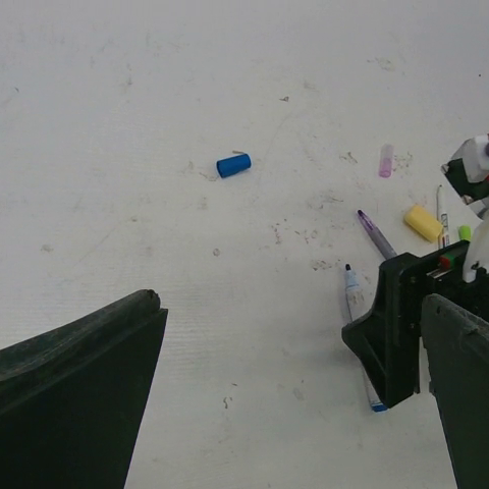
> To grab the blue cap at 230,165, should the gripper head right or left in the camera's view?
Left.
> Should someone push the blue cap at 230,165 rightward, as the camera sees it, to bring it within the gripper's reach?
Yes.
